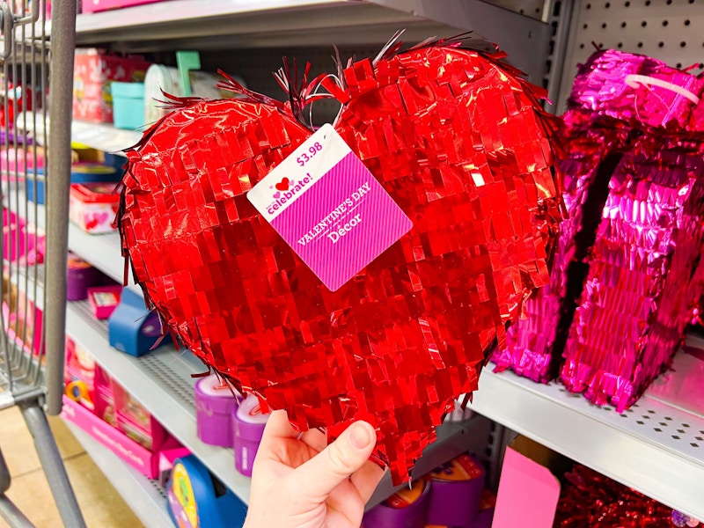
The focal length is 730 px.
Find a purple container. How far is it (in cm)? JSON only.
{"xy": [247, 433], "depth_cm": 84.3}
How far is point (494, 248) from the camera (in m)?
0.51
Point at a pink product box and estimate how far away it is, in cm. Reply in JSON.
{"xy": [115, 439], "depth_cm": 113.2}
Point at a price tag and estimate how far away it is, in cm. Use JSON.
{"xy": [330, 209], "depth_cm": 49.9}
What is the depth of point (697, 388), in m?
0.65
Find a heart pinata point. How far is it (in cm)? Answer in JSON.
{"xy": [392, 302], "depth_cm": 52.0}
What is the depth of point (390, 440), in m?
0.53
